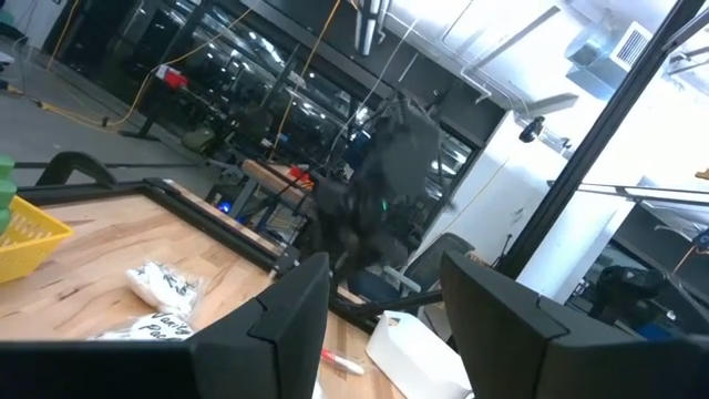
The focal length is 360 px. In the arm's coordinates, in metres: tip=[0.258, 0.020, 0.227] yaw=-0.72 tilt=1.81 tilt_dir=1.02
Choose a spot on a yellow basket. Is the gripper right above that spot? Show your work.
Yellow basket: at (33, 244)
Going straight down, the gripper lands: below the picture
Offset right in the picture ≈ -0.242 m
Offset up in the picture ≈ 0.214 m
Picture right, in the arm's axes = (cos(yaw), sin(yaw)) = (cos(-0.72), sin(-0.72)) = (0.752, -0.659)
Picture up, in the arm's axes = (-sin(yaw), cos(yaw)) = (0.659, 0.752)
Move = offset right × picture right + offset up × picture up = -0.242 × (0.752, -0.659) + 0.214 × (0.659, 0.752) = (-0.041, 0.320) m
Goal = tip + move = (0.258, 0.020) + (-0.041, 0.320) = (0.217, 0.340) m
Distance to move = √((-0.041)² + 0.320²) = 0.323 m
Lined up (within 0.02 m)? 0.323 ≥ 0.02, so no
